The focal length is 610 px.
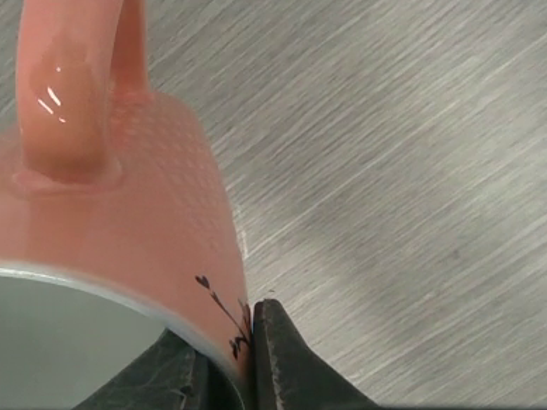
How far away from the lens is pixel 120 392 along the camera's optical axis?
0.277ft

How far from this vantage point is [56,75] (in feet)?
0.313

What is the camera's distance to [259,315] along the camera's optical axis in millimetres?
129

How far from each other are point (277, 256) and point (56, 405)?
163mm

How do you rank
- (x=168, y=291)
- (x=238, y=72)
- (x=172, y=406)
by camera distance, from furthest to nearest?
(x=238, y=72), (x=168, y=291), (x=172, y=406)

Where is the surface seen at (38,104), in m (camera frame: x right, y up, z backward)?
(-0.038, 0.016, -0.097)

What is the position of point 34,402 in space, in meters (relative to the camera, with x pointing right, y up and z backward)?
(-0.061, -0.050, -0.150)

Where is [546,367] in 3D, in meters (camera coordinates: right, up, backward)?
(0.141, -0.084, -0.316)

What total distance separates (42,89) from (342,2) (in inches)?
8.03

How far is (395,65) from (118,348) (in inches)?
7.43

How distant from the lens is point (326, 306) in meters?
0.309

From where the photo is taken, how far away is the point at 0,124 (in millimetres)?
288

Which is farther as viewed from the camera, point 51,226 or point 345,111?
point 345,111

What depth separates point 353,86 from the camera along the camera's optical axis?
0.930ft

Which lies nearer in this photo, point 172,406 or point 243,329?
point 172,406

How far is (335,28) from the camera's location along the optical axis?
27.7 cm

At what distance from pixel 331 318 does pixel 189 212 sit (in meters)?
0.204

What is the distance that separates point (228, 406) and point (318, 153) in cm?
19.4

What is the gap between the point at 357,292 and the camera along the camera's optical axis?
0.307 meters

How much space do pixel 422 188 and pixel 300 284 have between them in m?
0.076

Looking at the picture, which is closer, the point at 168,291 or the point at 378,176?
the point at 168,291

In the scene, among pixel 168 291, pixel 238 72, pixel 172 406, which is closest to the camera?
pixel 172 406

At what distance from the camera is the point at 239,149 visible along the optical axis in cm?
29.1
